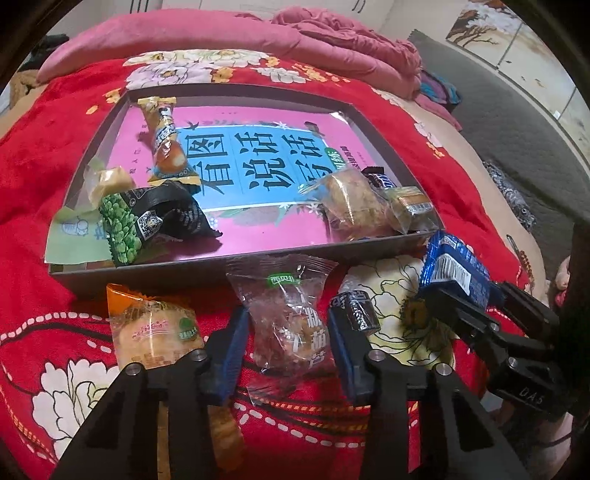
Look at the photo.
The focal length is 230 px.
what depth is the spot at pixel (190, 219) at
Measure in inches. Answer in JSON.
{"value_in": 4.6}
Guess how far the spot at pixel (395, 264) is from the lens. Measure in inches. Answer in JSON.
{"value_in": 7.1}
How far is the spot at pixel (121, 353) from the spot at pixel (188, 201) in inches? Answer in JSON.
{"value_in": 3.5}
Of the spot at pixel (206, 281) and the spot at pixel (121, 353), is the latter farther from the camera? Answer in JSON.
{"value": false}
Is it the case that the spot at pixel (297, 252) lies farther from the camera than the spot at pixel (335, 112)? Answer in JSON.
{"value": false}
